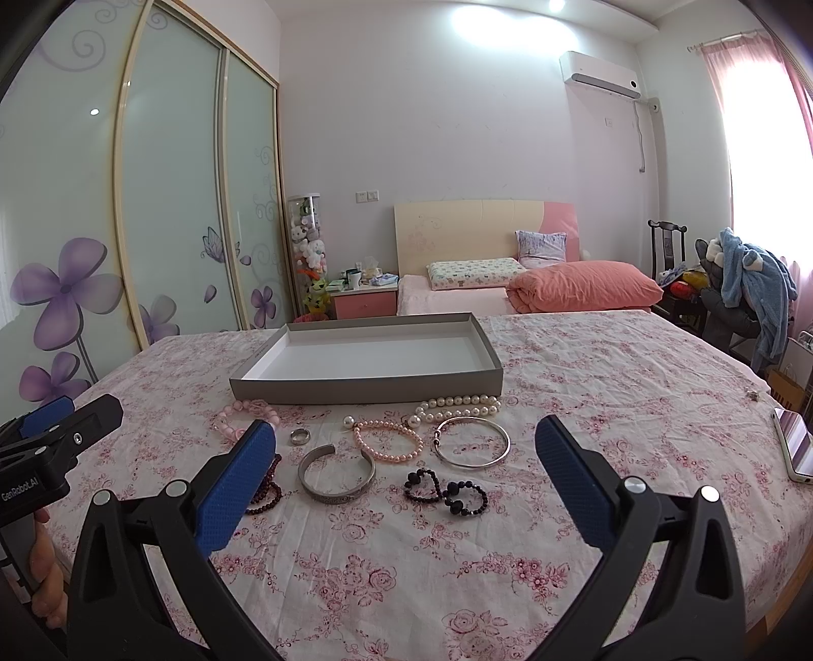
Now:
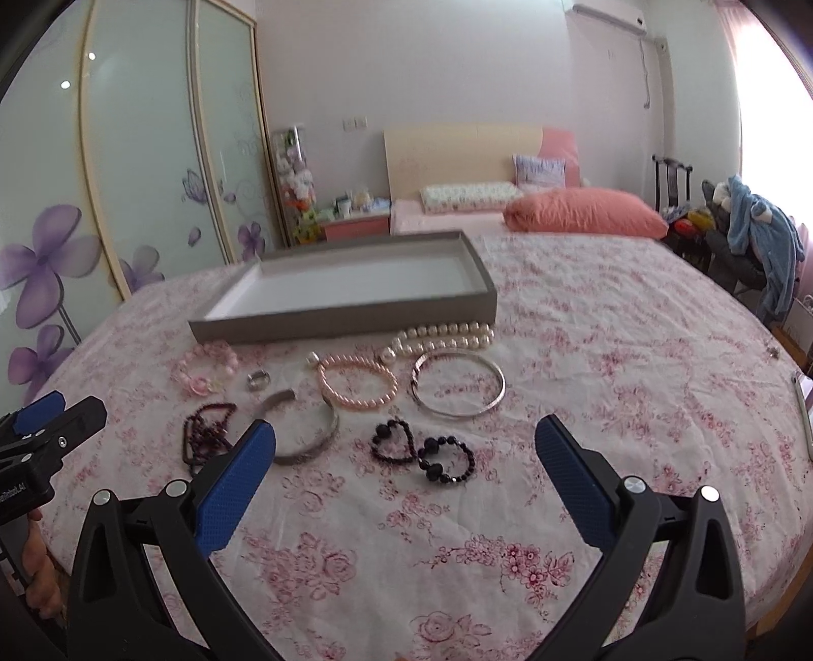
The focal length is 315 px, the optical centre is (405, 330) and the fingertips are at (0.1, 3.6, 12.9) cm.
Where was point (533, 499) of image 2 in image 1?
[534, 526]
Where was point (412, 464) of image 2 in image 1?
[438, 502]
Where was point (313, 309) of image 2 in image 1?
[349, 380]
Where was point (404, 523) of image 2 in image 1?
[434, 545]
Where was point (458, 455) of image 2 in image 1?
[474, 496]
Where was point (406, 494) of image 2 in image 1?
[434, 524]
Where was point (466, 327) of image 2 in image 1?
[477, 399]
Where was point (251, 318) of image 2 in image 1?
[286, 382]
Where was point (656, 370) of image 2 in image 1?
[637, 426]
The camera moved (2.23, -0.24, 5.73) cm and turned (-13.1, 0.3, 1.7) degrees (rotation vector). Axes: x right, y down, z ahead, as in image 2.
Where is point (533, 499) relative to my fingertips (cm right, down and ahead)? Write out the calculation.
In image 1: (534, 526)
Lens distortion: too large to triangulate
Estimated depth: about 14.4 cm
Right of the camera: about 7.0 cm
Down from the camera: about 9.3 cm
Offset = (right, down, depth) - fingertips = (7.0, 9.3, 14.4) - (0.1, 3.6, 12.9) = (6.9, 5.7, 1.5) cm
Is that point where the fingertips would close? no
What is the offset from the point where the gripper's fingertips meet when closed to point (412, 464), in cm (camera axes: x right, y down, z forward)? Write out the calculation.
In image 1: (438, 502)
Lens distortion: too large to triangulate
Estimated depth: about 17.6 cm
Right of the camera: about 0.4 cm
Down from the camera: about 8.0 cm
Offset = (right, down, depth) - fingertips = (0.4, 8.0, 17.6) - (0.1, 3.6, 12.9) = (0.3, 4.4, 4.7) cm
Is that point where the fingertips would close? no
